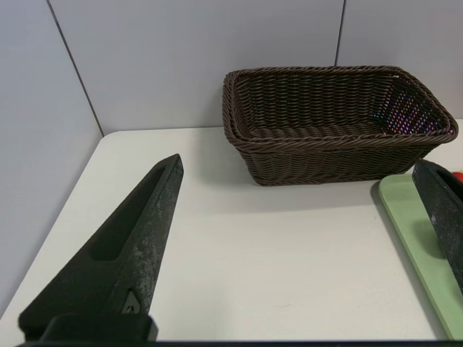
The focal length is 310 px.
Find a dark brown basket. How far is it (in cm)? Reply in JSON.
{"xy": [336, 123], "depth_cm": 54.8}
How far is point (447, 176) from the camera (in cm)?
10.5
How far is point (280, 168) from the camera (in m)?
0.405
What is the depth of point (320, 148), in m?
0.361
